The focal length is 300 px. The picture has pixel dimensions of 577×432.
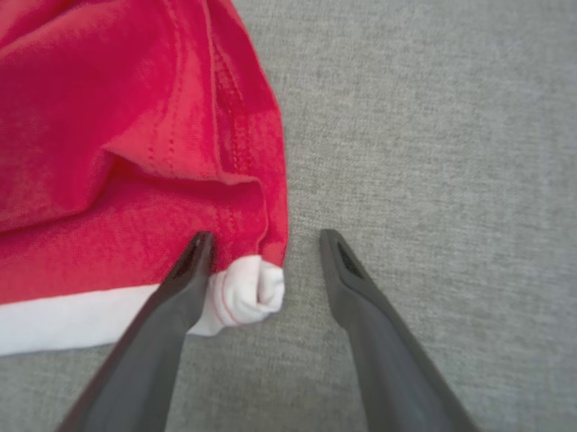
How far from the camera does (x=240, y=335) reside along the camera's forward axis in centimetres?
8.9

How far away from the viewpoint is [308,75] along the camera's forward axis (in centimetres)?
11.3

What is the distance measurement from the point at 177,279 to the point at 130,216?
0.108 feet

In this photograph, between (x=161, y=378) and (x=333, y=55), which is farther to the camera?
(x=333, y=55)

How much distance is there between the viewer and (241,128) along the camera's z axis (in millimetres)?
101

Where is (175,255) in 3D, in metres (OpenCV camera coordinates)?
(-0.036, 0.013, 0.093)

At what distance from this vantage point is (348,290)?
3.20 inches

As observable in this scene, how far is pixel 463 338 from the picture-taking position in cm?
9.0

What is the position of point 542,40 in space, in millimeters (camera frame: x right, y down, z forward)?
(98, -68, 120)

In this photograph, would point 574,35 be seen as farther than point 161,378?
Yes

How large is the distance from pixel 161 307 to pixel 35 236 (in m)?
0.061

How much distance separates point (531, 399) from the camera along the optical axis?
0.286 feet

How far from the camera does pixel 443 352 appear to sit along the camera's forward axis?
0.089 m

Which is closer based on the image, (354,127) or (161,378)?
(161,378)

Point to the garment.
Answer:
[51, 150]

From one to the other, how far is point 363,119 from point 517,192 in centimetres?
5.4

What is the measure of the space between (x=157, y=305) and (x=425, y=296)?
0.249ft

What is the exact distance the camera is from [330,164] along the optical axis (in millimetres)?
103
